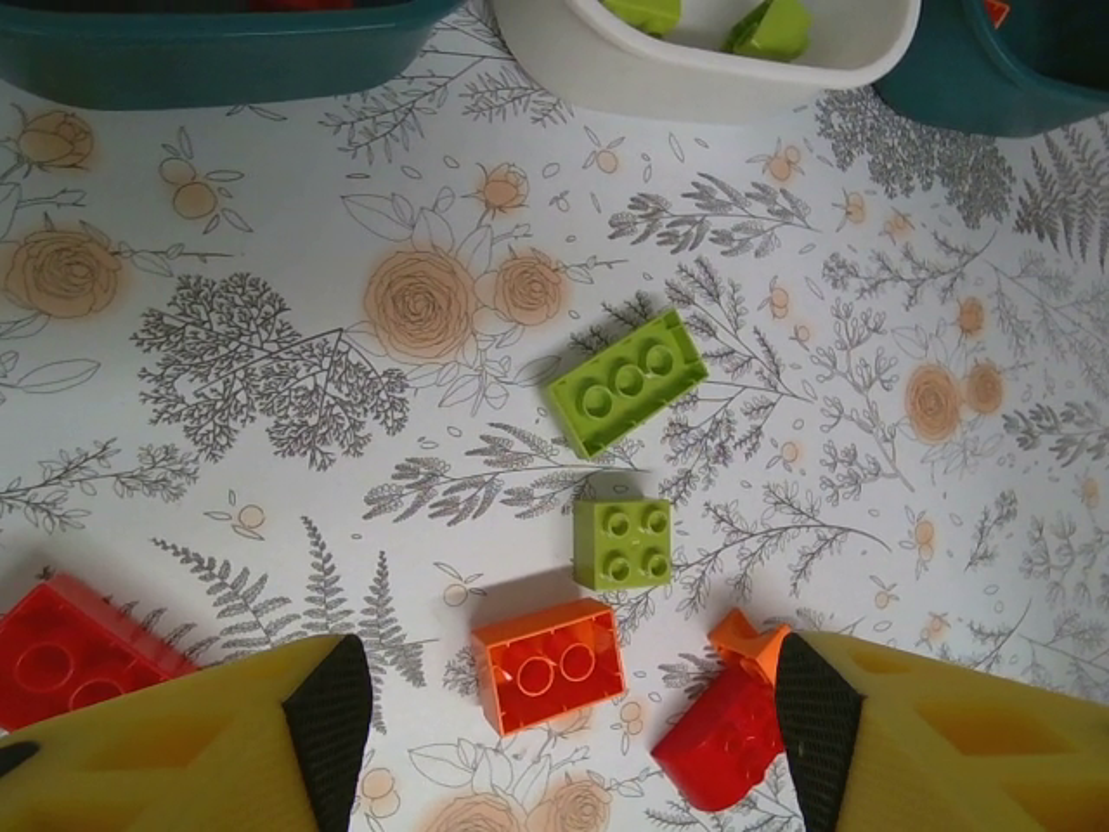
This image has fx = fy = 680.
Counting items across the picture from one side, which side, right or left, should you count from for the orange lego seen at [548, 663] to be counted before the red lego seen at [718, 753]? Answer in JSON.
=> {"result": "left"}
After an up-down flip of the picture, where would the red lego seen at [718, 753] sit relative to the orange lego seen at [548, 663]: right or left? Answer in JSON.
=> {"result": "right"}
